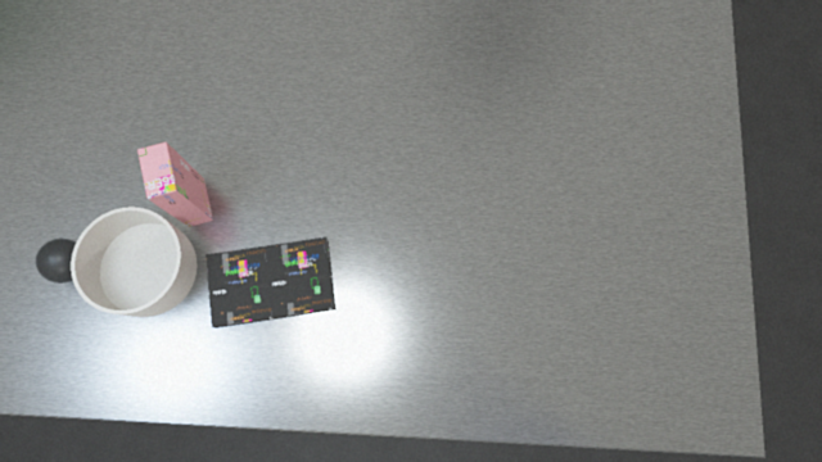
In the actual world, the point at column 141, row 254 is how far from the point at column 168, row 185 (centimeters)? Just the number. 16.8
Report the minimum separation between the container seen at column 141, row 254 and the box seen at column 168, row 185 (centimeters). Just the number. 1.0
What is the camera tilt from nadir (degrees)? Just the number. 14
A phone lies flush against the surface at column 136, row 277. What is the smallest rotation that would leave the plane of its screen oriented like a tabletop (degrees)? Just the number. 0
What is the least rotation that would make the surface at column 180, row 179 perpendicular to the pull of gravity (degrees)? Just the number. 90
